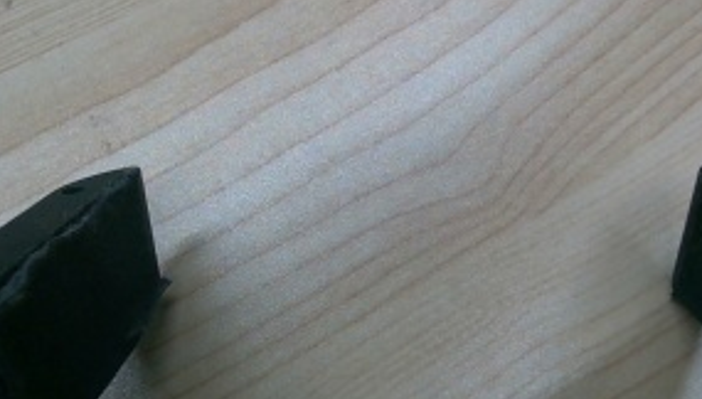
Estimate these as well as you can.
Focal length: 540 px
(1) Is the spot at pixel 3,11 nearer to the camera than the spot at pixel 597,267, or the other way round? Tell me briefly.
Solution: The spot at pixel 597,267, I think.
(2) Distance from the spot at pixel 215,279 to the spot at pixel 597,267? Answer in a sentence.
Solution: The distance is about 70 mm.
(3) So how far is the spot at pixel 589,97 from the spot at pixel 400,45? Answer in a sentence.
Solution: The distance is about 42 mm.
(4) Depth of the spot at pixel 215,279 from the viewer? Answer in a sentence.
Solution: Its depth is about 98 mm.
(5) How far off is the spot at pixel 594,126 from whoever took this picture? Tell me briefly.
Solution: 108 mm from the camera.
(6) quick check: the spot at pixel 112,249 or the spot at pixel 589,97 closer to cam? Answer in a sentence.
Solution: The spot at pixel 112,249 is closest.
